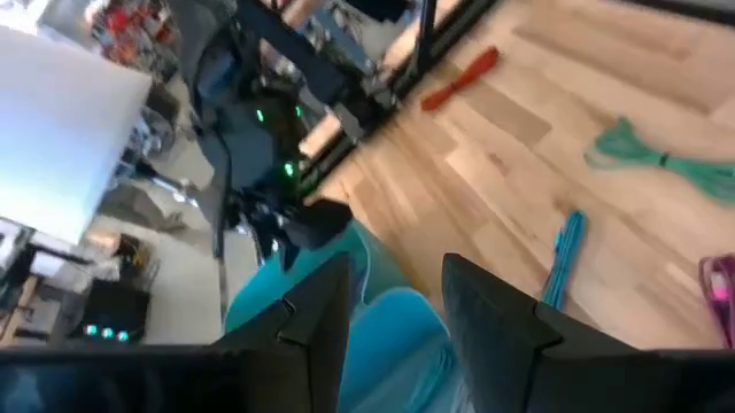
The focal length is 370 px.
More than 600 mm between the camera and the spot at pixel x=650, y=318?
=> nope
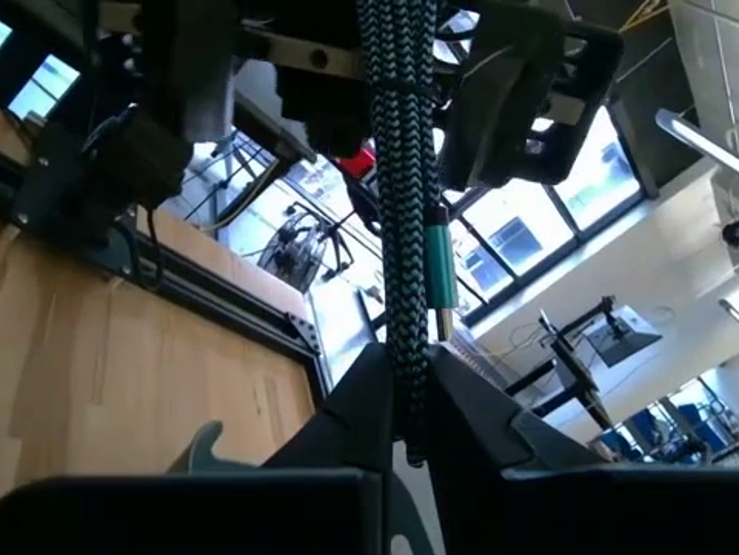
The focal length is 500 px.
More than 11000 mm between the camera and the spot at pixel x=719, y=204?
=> nope
